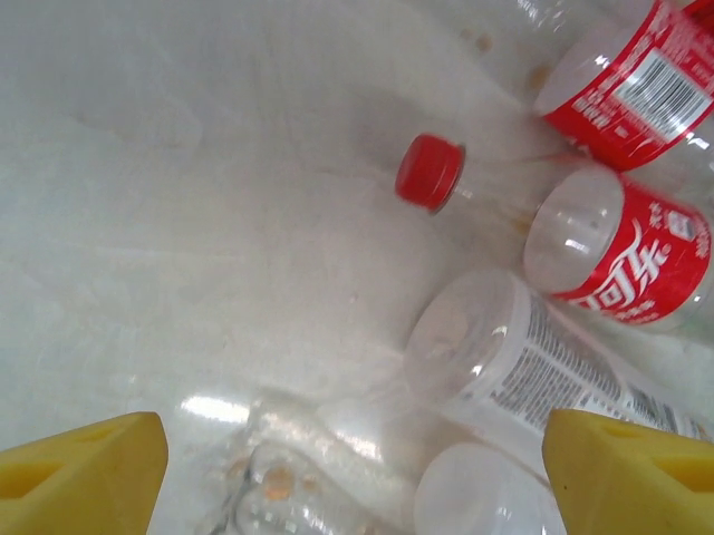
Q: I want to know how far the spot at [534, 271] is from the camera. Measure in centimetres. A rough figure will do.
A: 20cm
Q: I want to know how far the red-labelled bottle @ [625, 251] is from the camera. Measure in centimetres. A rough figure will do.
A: 17cm
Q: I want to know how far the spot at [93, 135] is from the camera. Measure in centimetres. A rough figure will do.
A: 19cm
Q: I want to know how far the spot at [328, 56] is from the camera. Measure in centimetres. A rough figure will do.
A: 21cm
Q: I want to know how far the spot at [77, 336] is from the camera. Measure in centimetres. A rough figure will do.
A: 20cm
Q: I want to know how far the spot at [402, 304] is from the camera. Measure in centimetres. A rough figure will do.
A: 22cm
